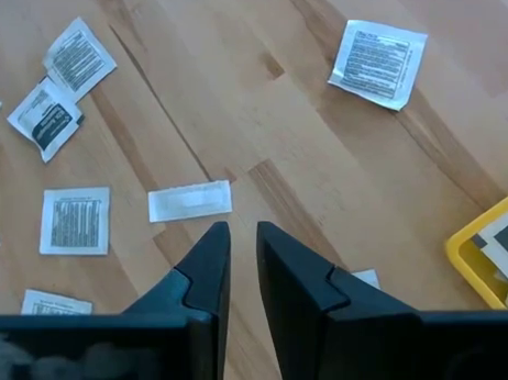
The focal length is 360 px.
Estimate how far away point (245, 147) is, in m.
0.25
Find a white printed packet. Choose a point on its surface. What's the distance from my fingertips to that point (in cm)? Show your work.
Where the fingertips would meet: pixel (250, 241), depth ≈ 10.9 cm
White printed packet: pixel (379, 55), depth ≈ 23.6 cm
Ahead = object depth - fingertip depth = 23.6 - 10.9 = 12.7 cm
Right of the fingertips ≈ 9.8 cm
Down from the fingertips ≈ -10.1 cm
Distance = sqrt(ahead^2 + right^2 + down^2) = sqrt(12.7^2 + 9.8^2 + (-10.1)^2) = 19.0 cm
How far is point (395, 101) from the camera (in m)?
0.23
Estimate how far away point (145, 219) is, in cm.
26.0
